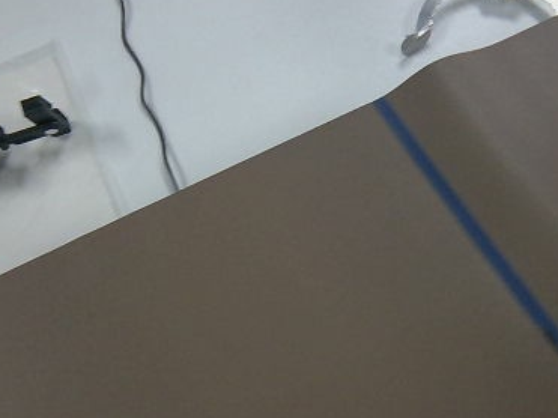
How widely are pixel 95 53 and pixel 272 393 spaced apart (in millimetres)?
446

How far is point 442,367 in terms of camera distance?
0.401 metres

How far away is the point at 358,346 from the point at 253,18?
1.344ft

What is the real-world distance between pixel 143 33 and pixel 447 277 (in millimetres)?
440

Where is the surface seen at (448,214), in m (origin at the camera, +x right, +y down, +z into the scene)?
(0.110, 0.003, 0.450)

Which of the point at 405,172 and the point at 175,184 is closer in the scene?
the point at 405,172

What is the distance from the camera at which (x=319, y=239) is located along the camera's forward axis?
0.456 meters

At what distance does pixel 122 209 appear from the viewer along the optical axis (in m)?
0.624

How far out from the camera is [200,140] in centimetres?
64.9

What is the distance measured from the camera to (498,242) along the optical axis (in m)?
0.434

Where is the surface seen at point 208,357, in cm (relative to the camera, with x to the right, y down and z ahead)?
(-4.4, 9.1, 42.8)

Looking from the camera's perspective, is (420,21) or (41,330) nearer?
(41,330)

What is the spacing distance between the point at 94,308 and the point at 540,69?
34.8 cm

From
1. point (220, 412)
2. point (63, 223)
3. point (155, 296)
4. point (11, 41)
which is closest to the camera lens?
point (220, 412)

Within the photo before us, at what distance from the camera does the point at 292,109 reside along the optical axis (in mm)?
650

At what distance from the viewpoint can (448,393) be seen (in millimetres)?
392

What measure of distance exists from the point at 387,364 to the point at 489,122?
7.34 inches

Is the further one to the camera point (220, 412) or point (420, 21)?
point (420, 21)

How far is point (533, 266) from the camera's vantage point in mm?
422

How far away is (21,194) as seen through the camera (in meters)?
0.648

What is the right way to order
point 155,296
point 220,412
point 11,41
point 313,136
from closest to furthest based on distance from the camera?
point 220,412
point 155,296
point 313,136
point 11,41

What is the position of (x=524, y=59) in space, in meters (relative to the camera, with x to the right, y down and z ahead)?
(0.175, -0.107, 0.502)

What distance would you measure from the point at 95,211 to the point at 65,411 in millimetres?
237
